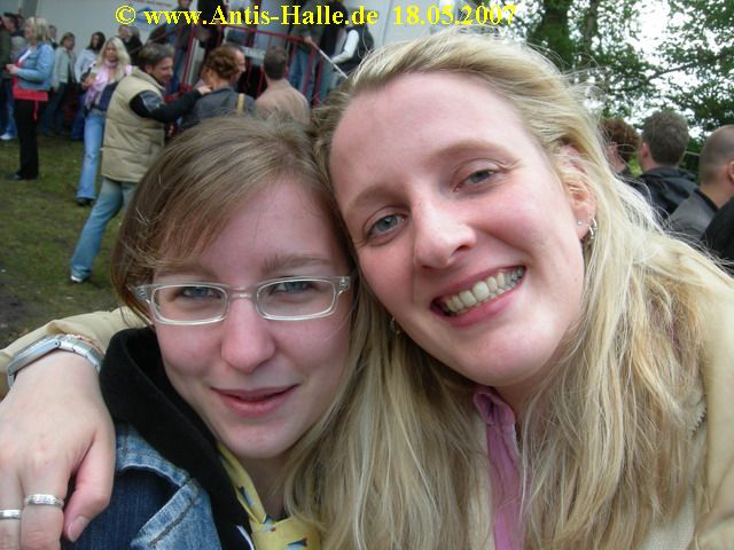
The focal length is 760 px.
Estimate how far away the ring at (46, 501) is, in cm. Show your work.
Edge pixels: (24, 499), (63, 502)
True size ≈ 2.0 cm
Size in the image = √((63 − 24)² + (502 − 499)²) = 39 px
Depth = focal length × true size / size in the image = 760 × 2.0 / 39 = 39.0 cm
